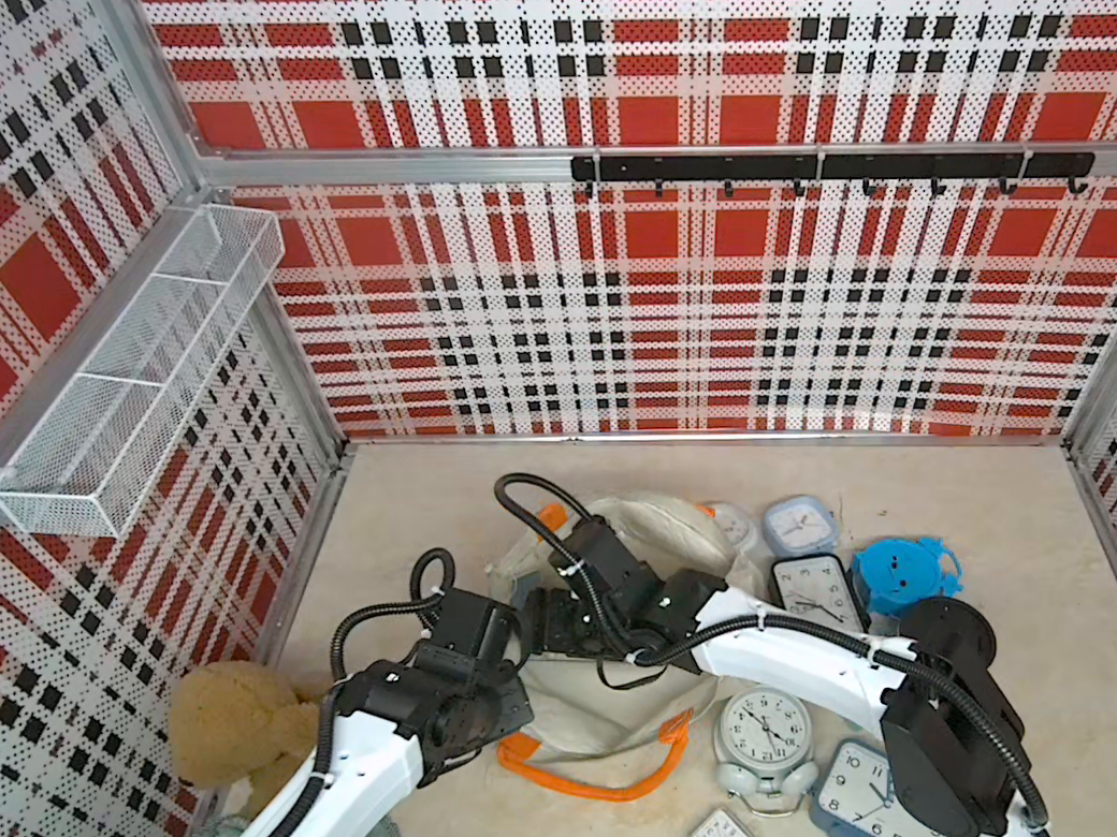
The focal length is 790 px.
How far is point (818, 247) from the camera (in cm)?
103.0
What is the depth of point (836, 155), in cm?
90.5
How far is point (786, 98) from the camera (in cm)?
87.4
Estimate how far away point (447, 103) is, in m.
0.870
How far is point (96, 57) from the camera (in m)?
0.780
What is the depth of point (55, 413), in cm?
66.8
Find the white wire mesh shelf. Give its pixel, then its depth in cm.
(92, 467), 69.4 cm
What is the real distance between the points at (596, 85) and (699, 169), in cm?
14.1
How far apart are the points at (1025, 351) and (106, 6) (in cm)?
116.5
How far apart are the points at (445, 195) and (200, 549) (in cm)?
51.9
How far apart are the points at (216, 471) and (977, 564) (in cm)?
99.5
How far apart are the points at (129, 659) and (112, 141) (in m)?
0.532
